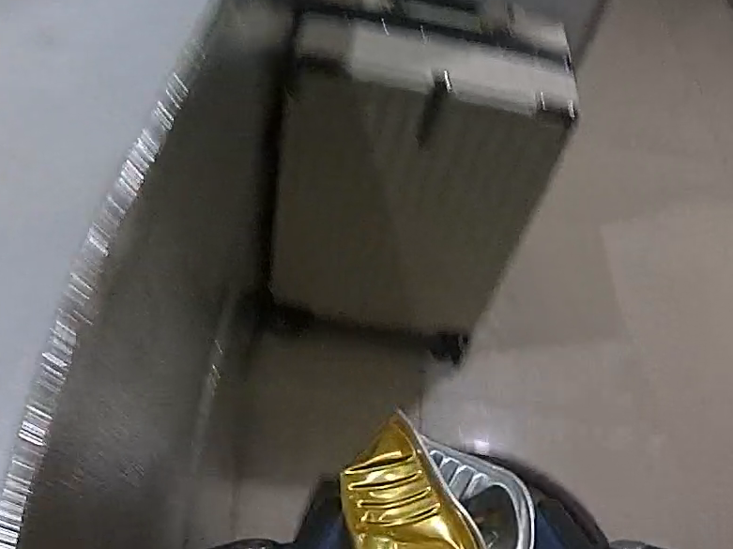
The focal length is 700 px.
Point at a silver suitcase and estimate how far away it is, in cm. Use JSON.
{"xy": [425, 141], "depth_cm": 80.4}
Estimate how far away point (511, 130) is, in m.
0.783
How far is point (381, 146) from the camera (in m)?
0.815
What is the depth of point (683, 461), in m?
1.199
